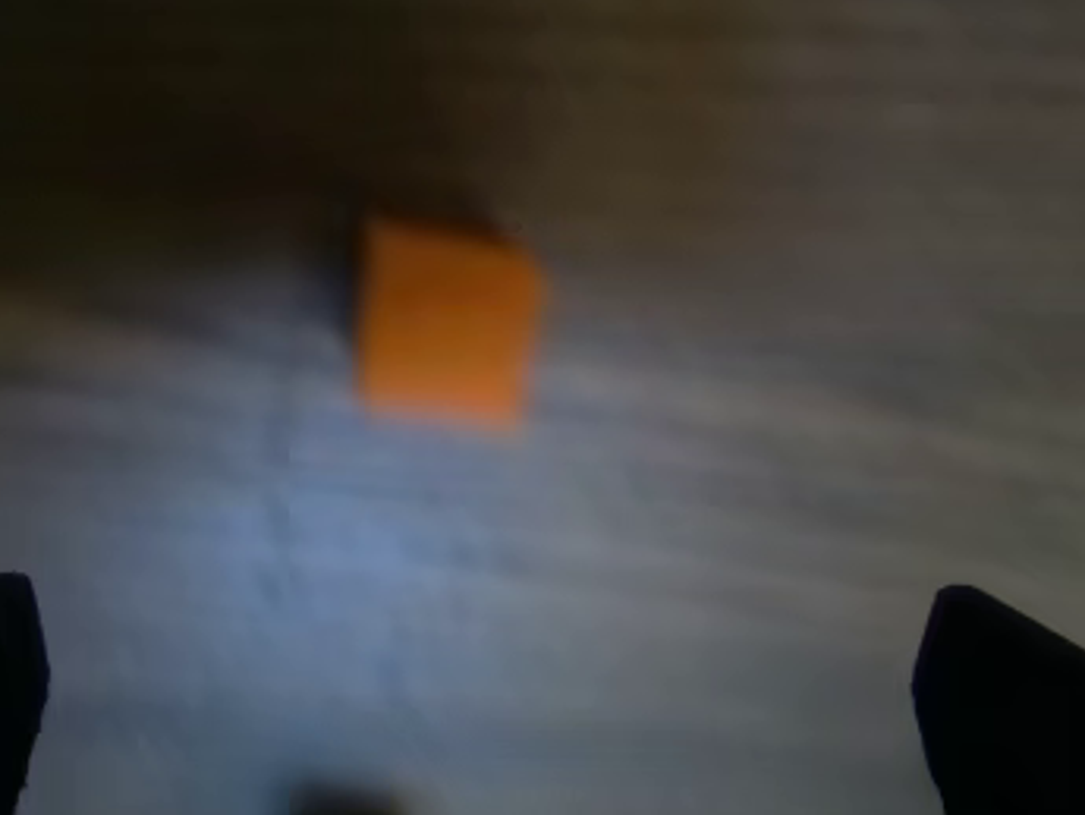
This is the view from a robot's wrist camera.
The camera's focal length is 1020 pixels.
Can you estimate how wide the orange cube actually is (cm)?
=> 2.9
Tell me the distance from the camera to the orange cube. [cm]
=> 15.7
